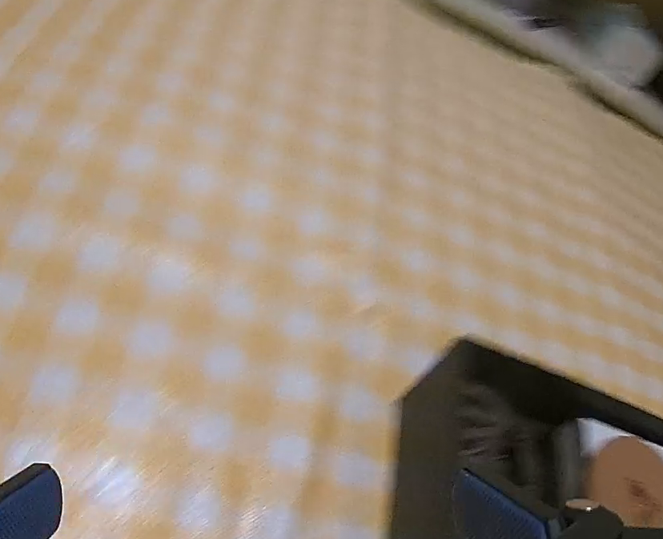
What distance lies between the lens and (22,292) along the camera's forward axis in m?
0.257

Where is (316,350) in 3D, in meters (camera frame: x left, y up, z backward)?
(0.008, -0.043, -0.319)

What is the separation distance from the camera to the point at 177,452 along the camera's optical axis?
0.819 ft

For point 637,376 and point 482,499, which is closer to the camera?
point 482,499

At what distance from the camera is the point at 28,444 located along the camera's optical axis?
8.59 inches

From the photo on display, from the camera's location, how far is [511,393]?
1.015 ft

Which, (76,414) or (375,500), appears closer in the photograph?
(76,414)

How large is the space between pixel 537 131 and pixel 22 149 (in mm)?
468

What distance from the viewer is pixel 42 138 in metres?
0.313

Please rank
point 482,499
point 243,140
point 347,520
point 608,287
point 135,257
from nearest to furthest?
point 482,499, point 347,520, point 135,257, point 243,140, point 608,287

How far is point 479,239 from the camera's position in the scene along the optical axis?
1.425ft

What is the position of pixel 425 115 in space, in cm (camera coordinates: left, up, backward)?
(-8.1, 13.1, -49.3)

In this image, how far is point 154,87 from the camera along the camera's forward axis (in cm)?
37.5

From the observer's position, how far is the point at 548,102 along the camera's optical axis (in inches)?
23.93

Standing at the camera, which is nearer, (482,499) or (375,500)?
(482,499)

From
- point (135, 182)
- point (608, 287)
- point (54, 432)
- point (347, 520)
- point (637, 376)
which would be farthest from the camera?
point (608, 287)

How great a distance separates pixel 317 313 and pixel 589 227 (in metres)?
0.312

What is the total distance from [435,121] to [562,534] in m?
0.446

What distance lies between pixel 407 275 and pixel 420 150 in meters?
0.129

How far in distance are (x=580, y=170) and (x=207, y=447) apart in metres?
0.468

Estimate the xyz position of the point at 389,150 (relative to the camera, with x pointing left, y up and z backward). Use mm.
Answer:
(-45, 90, -444)

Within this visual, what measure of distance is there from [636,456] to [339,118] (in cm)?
30.6

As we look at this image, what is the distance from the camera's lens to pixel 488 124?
533 mm
